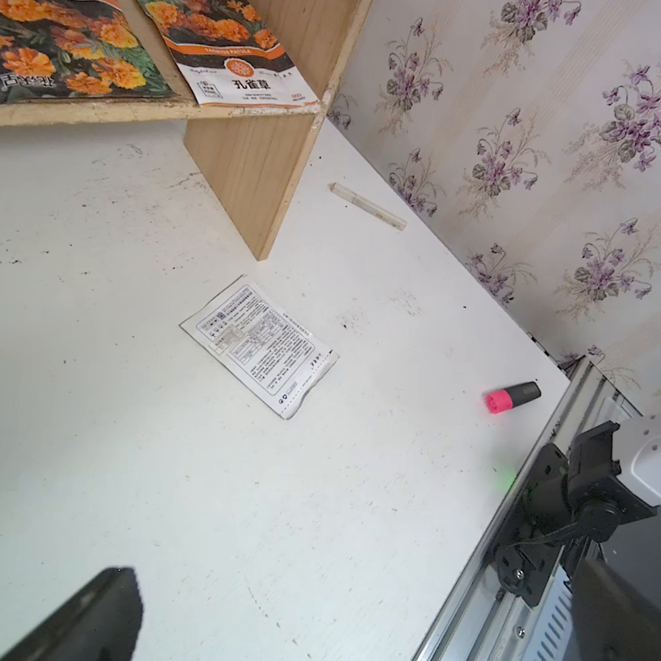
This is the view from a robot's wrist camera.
| EE-frame vertical error the tabletop seed bag at (53, 40) | Up 11.1 cm |
| the tabletop seed bag at (53, 40) horizontal offset from tool tip | Left 19.6 cm |
